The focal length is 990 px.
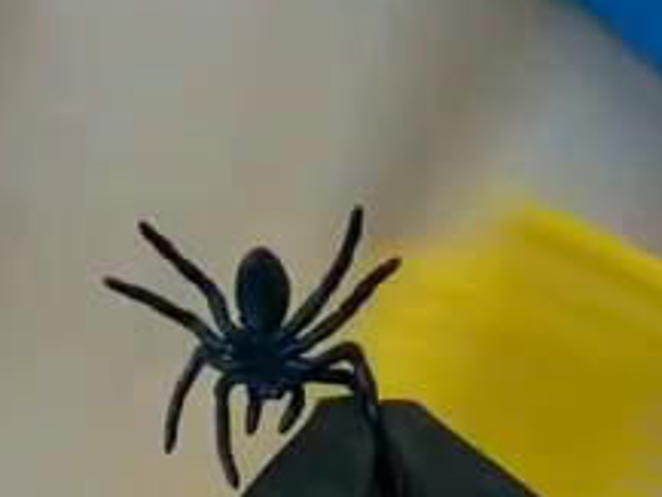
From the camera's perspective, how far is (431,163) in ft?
0.76

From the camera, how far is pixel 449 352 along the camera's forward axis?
230 millimetres

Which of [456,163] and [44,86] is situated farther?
[456,163]

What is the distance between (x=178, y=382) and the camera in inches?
8.14

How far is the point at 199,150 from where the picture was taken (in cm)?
20.7

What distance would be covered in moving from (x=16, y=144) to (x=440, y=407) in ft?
0.36

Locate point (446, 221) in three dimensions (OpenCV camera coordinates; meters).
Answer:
(0.027, -0.006, 0.233)

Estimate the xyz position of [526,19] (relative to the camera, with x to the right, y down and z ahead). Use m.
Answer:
(0.046, -0.054, 0.238)

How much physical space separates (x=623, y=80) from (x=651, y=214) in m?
0.04

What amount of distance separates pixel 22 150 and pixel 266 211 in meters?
0.05

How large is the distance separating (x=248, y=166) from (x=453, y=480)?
0.14 meters

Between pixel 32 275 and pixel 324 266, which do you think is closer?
pixel 32 275

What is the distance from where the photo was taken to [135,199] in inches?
7.95

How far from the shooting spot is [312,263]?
0.22 m

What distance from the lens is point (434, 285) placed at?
0.22 meters

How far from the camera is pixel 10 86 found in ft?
0.62

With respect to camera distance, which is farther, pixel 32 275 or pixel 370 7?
pixel 370 7

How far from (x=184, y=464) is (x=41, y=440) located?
0.103 ft

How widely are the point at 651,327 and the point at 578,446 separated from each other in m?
0.05

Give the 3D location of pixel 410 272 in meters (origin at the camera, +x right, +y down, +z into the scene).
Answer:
(0.017, 0.006, 0.223)

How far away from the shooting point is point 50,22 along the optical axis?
192mm
